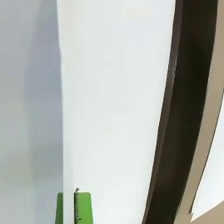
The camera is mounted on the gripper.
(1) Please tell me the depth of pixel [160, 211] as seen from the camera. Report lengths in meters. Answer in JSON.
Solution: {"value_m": 0.317}
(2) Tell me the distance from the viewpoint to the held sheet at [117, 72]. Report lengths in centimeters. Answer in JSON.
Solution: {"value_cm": 22.5}
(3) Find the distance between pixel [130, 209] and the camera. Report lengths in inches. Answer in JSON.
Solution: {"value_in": 11.5}
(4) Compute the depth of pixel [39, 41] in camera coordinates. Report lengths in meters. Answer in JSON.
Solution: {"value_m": 0.174}
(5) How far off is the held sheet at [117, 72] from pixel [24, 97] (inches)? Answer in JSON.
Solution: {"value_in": 3.1}
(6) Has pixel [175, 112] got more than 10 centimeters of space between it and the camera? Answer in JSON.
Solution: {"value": true}
